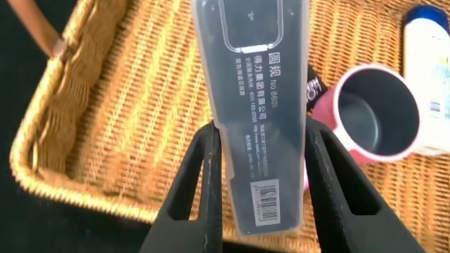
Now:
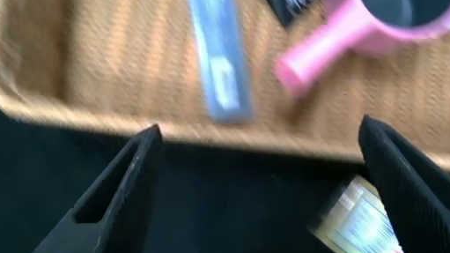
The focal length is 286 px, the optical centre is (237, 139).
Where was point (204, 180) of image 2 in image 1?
out of view
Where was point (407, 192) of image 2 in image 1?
on the gripper
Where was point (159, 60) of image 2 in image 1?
[165, 144]
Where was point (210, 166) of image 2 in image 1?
hidden
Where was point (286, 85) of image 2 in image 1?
hidden
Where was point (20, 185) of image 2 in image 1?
[1, 250]
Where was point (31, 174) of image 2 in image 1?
[16, 239]
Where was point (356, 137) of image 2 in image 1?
hidden
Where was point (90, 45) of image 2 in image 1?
[104, 123]
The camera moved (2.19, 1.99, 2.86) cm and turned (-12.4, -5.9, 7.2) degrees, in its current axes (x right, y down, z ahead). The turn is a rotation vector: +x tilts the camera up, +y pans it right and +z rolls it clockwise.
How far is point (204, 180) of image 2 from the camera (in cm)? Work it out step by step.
Same point in image 1: out of view, so can't triangulate
Depth by eye ≈ 23.8 cm
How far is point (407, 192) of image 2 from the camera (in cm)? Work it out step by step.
Same point in image 1: it moves with the camera, so can't triangulate
Depth by eye ≈ 8.8 cm
